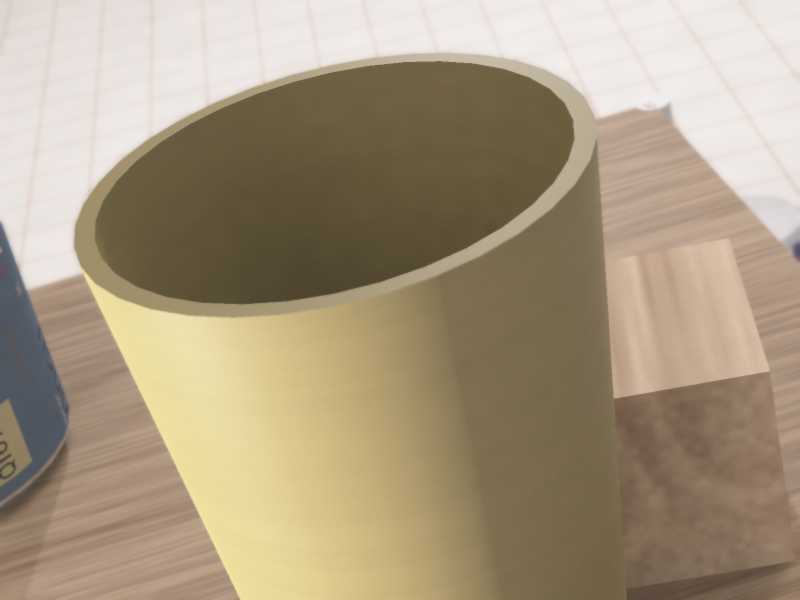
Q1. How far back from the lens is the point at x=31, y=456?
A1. roughly 40 centimetres

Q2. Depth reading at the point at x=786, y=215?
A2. roughly 112 centimetres

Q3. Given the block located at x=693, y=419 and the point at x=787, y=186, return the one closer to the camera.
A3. the block located at x=693, y=419

